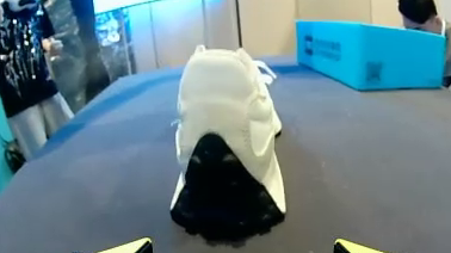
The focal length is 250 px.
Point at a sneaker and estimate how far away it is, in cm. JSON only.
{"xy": [227, 147], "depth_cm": 14.6}
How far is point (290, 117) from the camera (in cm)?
36.9
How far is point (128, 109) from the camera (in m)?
0.488
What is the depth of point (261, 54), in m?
1.999
